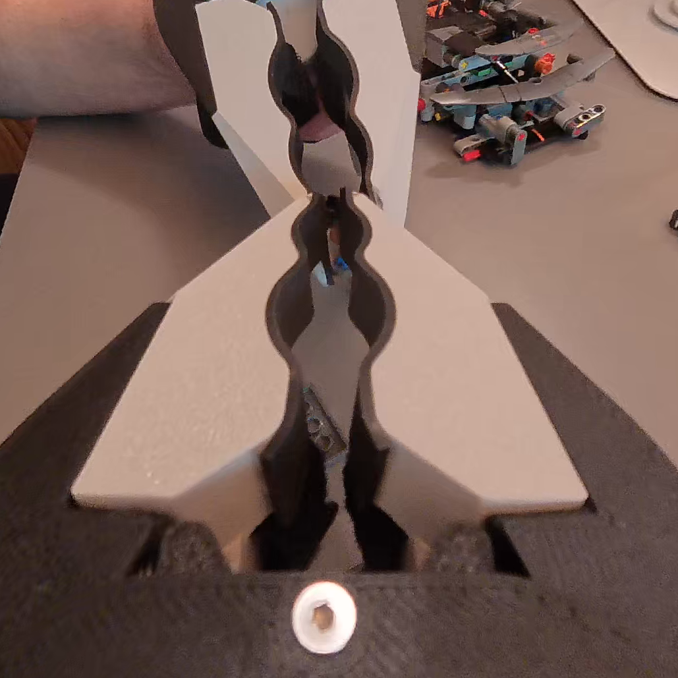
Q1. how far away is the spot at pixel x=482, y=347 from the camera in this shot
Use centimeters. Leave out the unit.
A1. 9

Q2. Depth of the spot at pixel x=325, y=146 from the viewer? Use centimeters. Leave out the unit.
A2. 31

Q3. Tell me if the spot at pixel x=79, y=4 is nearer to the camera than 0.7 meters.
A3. Yes

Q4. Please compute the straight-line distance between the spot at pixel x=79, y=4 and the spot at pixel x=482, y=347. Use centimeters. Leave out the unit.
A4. 34

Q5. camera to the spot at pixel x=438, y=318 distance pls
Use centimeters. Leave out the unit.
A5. 9

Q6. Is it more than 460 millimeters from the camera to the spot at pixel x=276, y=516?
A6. No

